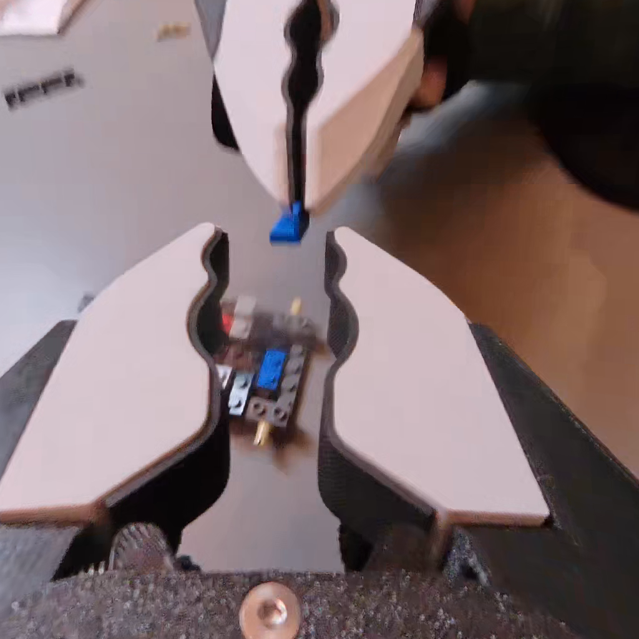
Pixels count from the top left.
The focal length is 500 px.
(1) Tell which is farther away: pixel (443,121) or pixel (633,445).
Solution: pixel (443,121)
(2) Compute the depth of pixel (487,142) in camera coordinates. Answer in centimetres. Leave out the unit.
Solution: 29.6
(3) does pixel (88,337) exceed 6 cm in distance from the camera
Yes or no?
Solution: Yes
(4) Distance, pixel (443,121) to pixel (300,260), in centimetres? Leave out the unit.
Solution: 14.0
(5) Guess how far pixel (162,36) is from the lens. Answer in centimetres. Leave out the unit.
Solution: 34.4
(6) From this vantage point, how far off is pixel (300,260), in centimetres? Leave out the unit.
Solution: 24.7
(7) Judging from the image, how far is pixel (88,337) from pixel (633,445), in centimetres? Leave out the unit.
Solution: 20.7
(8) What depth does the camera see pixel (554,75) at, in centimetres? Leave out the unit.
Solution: 28.2
